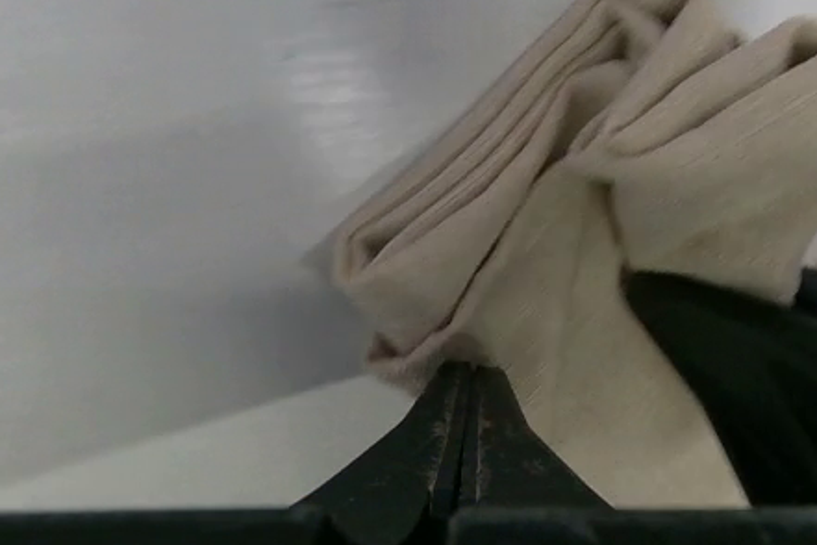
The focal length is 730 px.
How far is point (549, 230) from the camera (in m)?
0.139
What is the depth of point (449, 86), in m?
0.123
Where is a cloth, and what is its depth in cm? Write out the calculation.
Position in the image: (647, 139)
Edge pixels: (409, 166), (797, 285)
Apparent size = sqrt((797 - 409)^2 + (285 - 166)^2) = 406 px
True size ≈ 7.4 cm
Distance from the camera = focal length * true size / apparent size = 730 * 7.4 / 406 = 13.3 cm
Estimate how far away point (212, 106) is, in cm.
10.7
